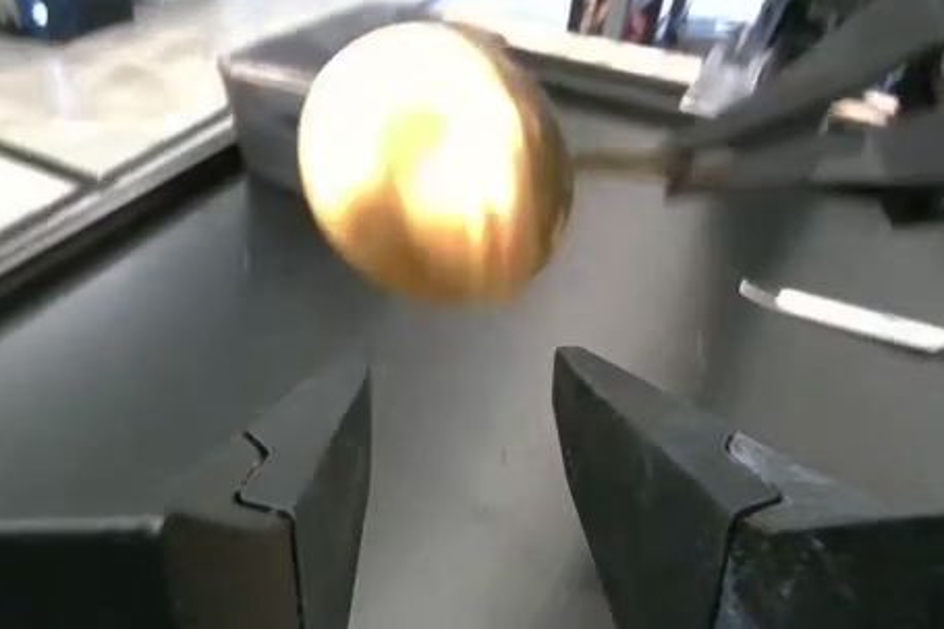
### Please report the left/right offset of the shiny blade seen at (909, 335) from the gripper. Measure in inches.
10.8 inches to the right

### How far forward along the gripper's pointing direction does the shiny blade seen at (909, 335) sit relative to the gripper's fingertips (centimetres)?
24.2 centimetres

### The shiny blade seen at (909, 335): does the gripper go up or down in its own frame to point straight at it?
down

